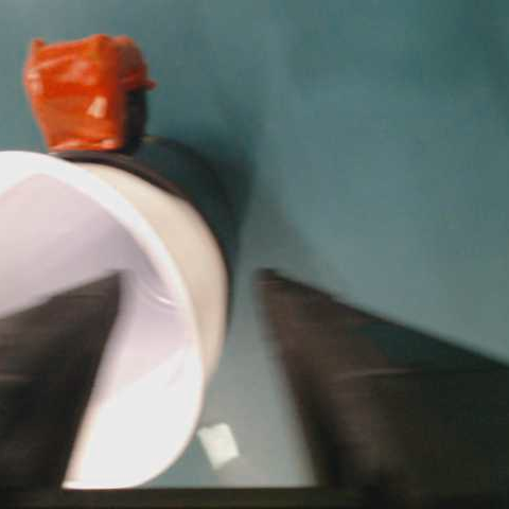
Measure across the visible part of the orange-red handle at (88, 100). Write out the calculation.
Actual span ~ 2.6 cm
Opposite edges: (86, 151), (91, 36)
Apparent span = sqrt((91 - 86)**2 + (151 - 36)**2) = 115 px
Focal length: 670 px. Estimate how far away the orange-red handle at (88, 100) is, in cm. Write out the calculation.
Distance from the camera = focal length * actual span / apparent span = 670 * 2.6 / 115 = 15.1 cm
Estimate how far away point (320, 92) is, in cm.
21.2
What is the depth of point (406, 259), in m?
0.23
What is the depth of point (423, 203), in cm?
22.0
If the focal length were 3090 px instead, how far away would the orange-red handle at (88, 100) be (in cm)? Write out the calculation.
Distance from the camera = focal length * actual span / apparent span = 3090 * 2.6 / 115 = 69.9 cm
